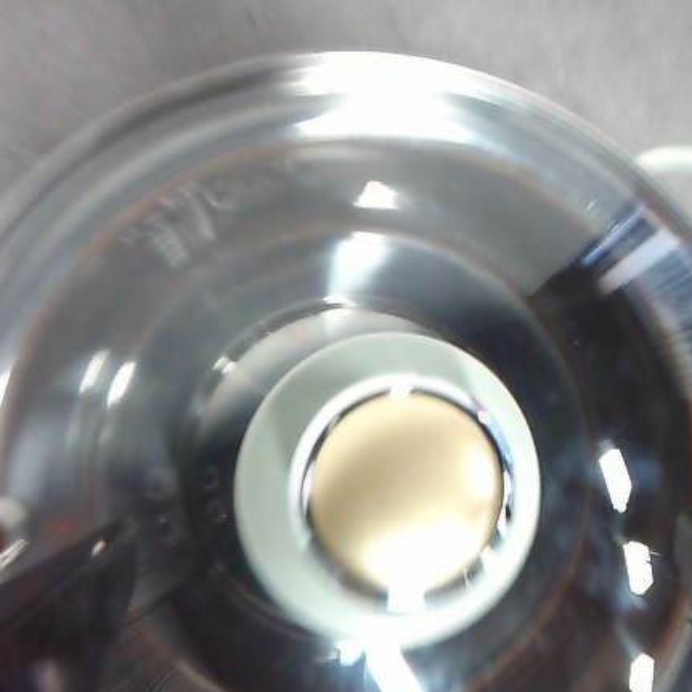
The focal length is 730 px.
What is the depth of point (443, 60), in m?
0.367
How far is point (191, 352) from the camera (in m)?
0.283
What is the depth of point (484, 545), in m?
0.146
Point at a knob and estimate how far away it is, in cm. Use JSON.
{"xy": [402, 485], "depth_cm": 14.5}
